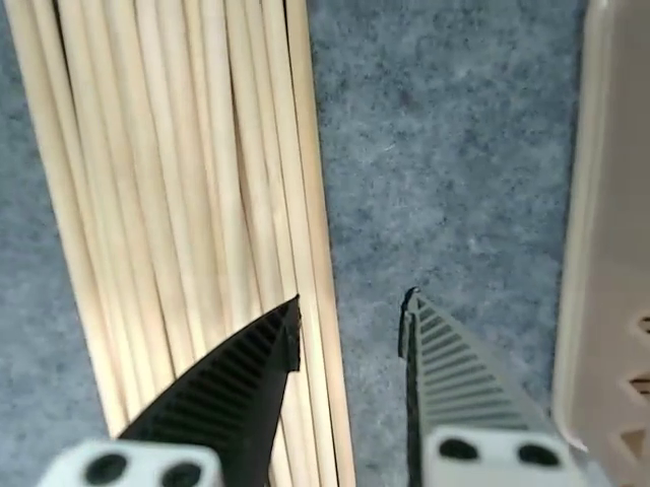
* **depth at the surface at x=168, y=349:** 13.6 centimeters
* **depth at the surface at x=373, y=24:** 11.7 centimeters
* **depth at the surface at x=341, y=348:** 14.2 centimeters
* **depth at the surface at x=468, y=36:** 11.7 centimeters
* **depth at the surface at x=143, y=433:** 8.2 centimeters
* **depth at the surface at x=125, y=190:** 12.3 centimeters
